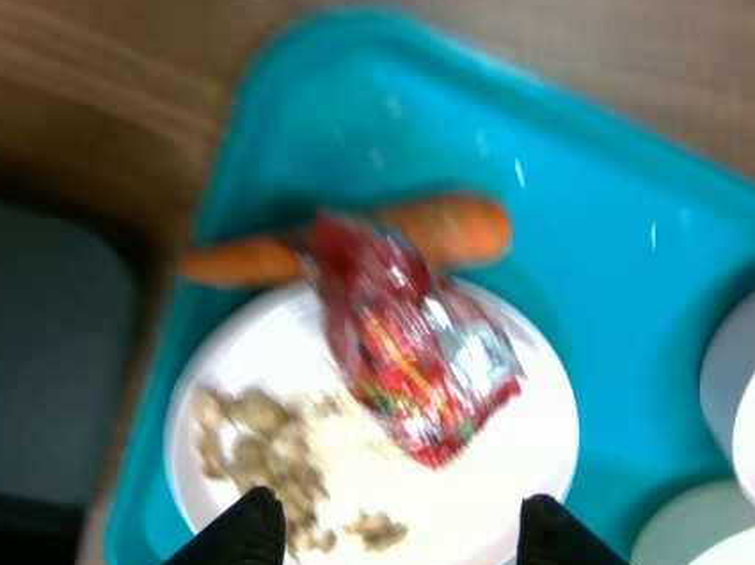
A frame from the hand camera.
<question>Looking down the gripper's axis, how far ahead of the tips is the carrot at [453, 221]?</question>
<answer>139 mm.</answer>
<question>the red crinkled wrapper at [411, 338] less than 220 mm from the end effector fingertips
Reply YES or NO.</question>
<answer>YES.</answer>
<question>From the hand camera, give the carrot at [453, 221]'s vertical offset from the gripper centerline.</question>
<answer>Up by 8 mm.</answer>
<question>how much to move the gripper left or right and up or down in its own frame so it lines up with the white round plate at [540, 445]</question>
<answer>Right by 67 mm / down by 108 mm.</answer>
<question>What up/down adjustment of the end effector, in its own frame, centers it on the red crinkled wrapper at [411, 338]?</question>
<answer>Down by 21 mm.</answer>
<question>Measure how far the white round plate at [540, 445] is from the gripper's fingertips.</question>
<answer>198 mm.</answer>
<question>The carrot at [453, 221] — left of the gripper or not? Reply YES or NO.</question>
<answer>NO.</answer>
